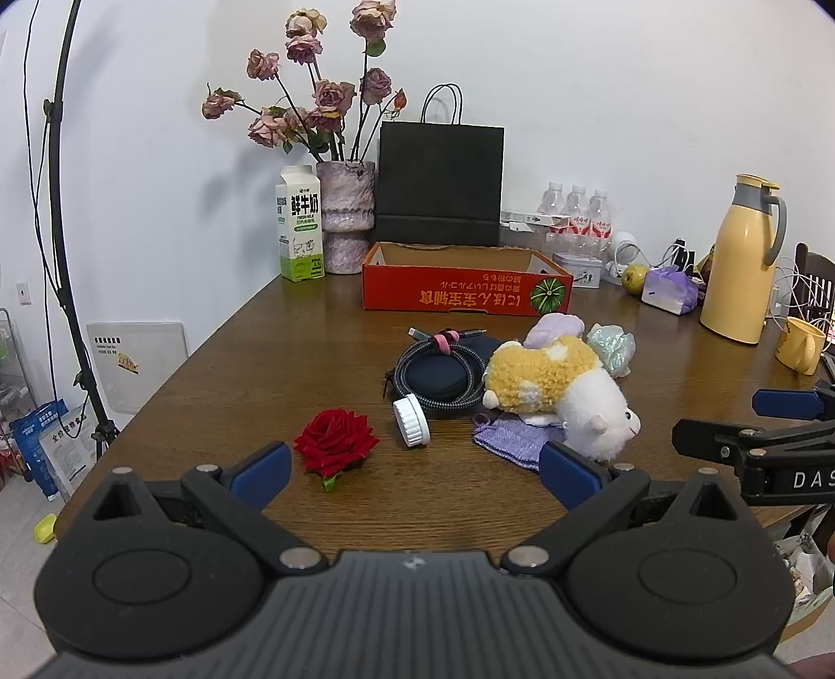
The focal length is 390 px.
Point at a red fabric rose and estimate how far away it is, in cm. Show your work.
Position in the image: (337, 439)
Edge pixels: (319, 413), (349, 465)
Size in the image = √((349 - 319)² + (465 - 413)²) = 60 px
Physical size ≈ 4.2 cm
Depth = focal length · physical size / size in the image = 390 · 4.2 / 60 = 27.3 cm
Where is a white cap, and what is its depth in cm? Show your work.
Position in the image: (410, 416)
Edge pixels: (403, 398), (420, 444)
Size in the image = √((420 - 403)² + (444 - 398)²) = 49 px
Physical size ≈ 3.7 cm
Depth = focal length · physical size / size in the image = 390 · 3.7 / 49 = 29.4 cm
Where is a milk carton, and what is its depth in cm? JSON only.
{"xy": [297, 189], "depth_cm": 67.3}
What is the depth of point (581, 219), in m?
0.81
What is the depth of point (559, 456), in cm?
12.0
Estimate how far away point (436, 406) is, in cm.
31.6
